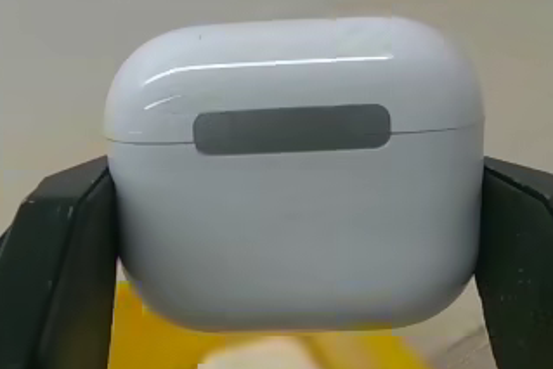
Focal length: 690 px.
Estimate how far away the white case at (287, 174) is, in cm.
8.8
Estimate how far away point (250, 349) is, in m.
0.259
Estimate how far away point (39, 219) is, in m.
0.077
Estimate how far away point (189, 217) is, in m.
0.089
